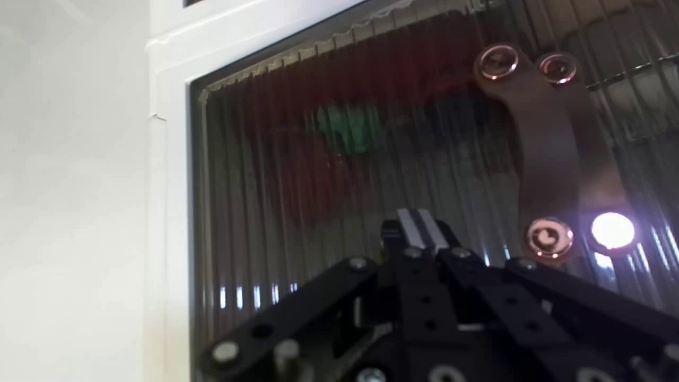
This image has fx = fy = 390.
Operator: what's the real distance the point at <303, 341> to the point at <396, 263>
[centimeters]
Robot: 4.5 centimeters.
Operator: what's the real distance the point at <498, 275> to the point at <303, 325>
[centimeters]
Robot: 6.5 centimeters.
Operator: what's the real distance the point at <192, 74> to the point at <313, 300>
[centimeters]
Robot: 24.1 centimeters.
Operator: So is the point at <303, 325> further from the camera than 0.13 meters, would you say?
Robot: No.
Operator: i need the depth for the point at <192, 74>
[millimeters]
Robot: 288 millimeters.
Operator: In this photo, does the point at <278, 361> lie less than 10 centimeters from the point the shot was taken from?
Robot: Yes.
